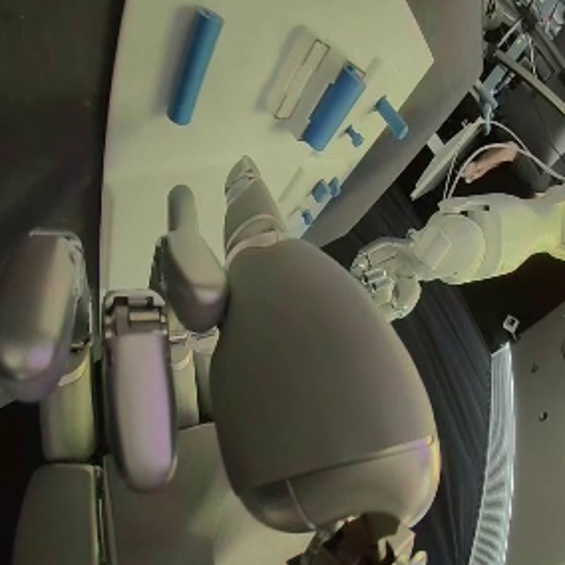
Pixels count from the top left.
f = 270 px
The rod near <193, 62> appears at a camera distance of 0.10 m.
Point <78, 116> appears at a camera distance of 0.10 m.
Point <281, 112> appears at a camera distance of 0.18 m.
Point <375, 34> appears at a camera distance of 0.19 m.
